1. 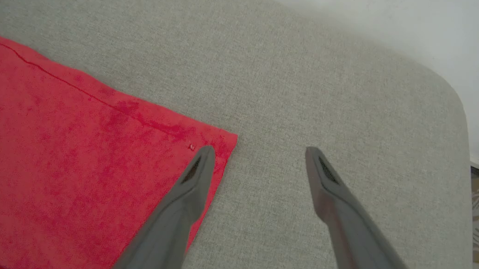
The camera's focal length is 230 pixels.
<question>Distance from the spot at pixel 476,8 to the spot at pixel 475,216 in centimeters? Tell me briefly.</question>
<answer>Just about 56 cm.</answer>
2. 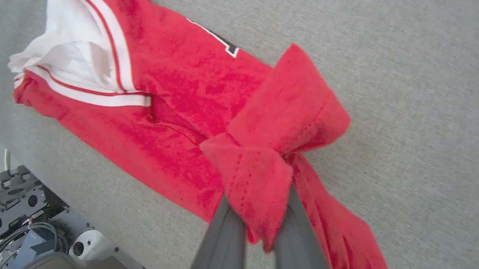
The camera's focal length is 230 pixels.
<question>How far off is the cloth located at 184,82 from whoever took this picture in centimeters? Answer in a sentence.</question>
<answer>I'd estimate 21 cm.</answer>
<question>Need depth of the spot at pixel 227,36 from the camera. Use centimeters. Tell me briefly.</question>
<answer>Roughly 22 cm.</answer>
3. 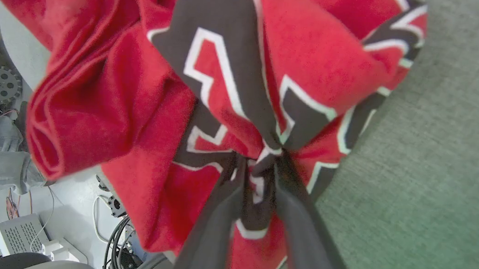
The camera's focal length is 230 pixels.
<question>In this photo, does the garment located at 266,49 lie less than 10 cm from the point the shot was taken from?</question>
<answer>yep</answer>
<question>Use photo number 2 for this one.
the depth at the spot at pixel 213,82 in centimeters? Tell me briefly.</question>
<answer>Looks like 20 cm.</answer>
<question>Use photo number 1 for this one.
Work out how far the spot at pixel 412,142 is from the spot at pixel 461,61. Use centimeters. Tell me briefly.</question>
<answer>25 cm or so.</answer>
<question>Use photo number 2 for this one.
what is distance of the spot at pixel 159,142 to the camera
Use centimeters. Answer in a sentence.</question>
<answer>The spot at pixel 159,142 sits about 22 cm away.</answer>
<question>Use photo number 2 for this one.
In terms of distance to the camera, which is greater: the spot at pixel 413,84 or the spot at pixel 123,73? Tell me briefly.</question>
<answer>The spot at pixel 123,73, I'd say.</answer>
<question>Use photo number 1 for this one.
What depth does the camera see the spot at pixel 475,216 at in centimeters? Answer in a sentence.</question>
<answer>I'd estimate 53 cm.</answer>
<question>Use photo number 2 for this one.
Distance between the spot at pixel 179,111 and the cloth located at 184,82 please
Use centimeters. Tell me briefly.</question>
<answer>Roughly 3 cm in a straight line.</answer>
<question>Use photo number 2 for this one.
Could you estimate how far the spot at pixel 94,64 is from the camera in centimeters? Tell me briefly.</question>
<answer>About 21 cm.</answer>
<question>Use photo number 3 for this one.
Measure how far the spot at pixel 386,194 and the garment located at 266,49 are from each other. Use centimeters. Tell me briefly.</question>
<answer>~7 cm</answer>
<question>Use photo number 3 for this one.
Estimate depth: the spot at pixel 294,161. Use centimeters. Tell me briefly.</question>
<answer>9 cm or so.</answer>
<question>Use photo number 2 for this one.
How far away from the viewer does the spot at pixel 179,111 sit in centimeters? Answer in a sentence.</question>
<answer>The spot at pixel 179,111 sits about 21 cm away.</answer>
